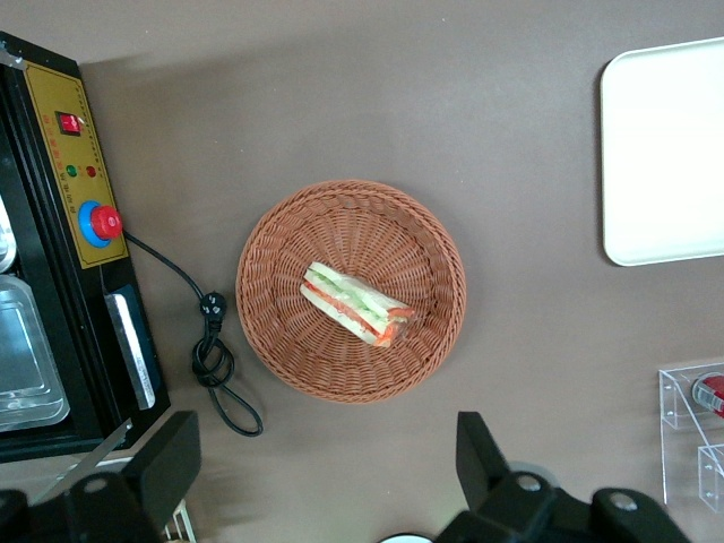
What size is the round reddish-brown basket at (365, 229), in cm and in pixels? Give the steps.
True span ≈ 28.9 cm
Opposite edges: (236, 291), (465, 291)
Span in the image = 465 - 236 = 229 px
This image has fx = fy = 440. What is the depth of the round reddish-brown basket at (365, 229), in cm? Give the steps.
Depth = focal length × true span / span in the image = 440 × 28.9 / 229 = 55.5 cm
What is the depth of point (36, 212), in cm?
47.2
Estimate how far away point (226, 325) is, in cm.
62.9
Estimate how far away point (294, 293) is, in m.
0.601
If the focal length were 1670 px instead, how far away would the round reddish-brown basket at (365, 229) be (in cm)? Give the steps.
Depth = focal length × true span / span in the image = 1670 × 28.9 / 229 = 210.8 cm
